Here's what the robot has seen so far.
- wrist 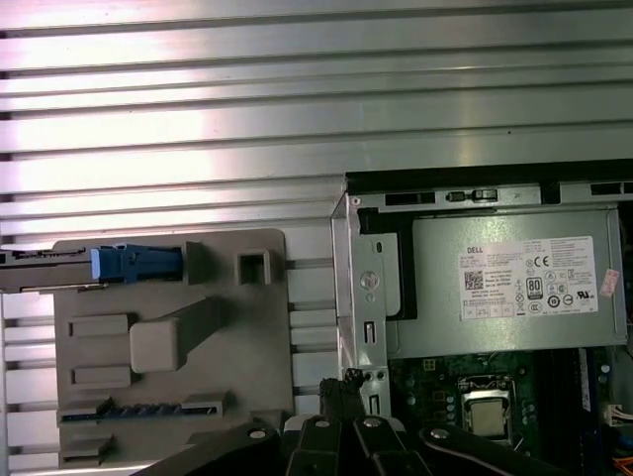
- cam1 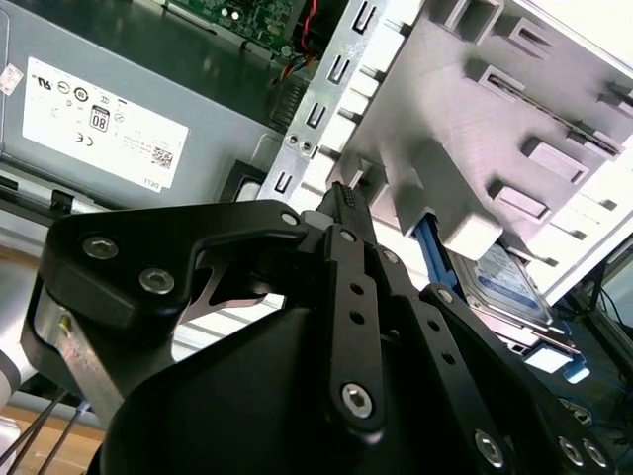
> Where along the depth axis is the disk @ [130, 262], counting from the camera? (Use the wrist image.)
Approx. 24.1 centimetres.
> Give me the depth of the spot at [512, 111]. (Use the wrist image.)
Approx. 38.0 centimetres.
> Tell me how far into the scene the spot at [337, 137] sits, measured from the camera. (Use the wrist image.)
Approx. 37.7 centimetres.
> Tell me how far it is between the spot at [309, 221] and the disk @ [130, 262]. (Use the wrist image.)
Approx. 17.5 centimetres.
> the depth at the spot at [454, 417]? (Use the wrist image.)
Approx. 34.9 centimetres.
